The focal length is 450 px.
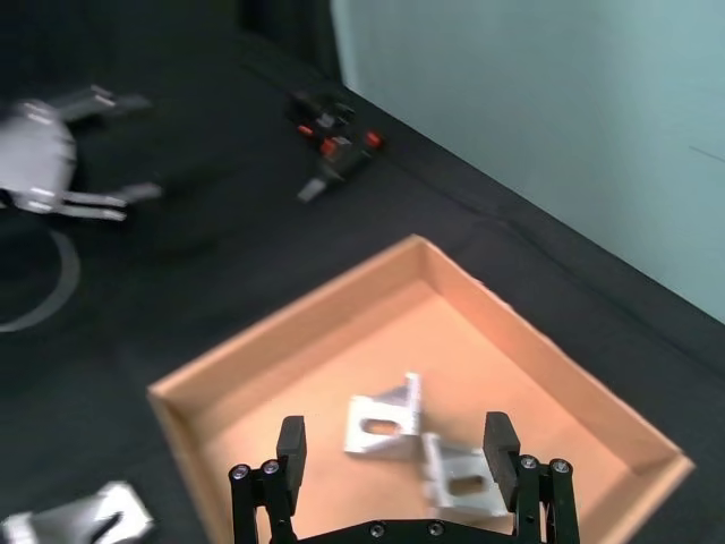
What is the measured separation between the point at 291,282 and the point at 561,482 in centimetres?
25.6

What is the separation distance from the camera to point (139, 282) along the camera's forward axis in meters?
0.360

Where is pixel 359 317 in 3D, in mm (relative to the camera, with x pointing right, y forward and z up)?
(-1, 323, -32)

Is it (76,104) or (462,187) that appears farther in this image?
(462,187)

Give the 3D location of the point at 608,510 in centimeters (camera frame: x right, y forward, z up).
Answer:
(12.8, 23.0, -12.3)

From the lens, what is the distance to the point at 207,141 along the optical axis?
491 millimetres

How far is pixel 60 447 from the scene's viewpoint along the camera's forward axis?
27.5 centimetres

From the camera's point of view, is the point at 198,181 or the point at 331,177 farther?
the point at 198,181

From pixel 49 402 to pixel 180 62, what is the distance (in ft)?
1.692

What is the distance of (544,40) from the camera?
1.959 ft

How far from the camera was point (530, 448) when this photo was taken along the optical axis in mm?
257

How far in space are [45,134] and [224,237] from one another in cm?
14.6

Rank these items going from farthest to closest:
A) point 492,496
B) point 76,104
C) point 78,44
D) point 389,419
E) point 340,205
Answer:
point 78,44 → point 340,205 → point 76,104 → point 389,419 → point 492,496

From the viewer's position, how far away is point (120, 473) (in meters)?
0.262

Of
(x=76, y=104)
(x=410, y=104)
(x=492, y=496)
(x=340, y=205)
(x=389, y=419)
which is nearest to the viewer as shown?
(x=492, y=496)

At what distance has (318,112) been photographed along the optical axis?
443 millimetres

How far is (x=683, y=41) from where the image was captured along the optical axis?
46.6 centimetres

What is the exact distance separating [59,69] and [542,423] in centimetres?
81.0

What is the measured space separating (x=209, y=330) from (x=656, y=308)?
32.0 centimetres

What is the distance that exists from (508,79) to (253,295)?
55.2cm

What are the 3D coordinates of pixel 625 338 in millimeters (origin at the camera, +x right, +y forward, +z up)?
(179, 299, -44)

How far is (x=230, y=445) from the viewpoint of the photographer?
268mm

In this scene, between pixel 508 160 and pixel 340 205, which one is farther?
pixel 508 160
